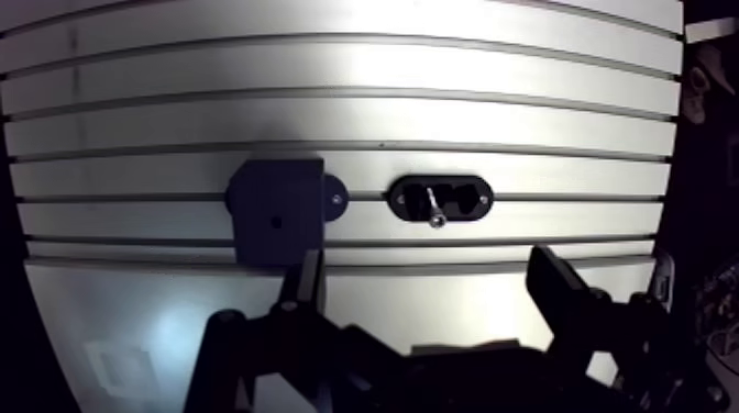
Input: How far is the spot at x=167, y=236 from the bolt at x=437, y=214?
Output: 273 millimetres
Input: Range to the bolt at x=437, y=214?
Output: 359 millimetres
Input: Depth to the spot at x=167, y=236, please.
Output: 413 millimetres
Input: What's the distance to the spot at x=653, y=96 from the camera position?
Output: 375 millimetres
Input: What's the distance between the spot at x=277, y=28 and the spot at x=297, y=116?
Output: 85 millimetres
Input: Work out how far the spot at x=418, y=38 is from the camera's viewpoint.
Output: 363 millimetres
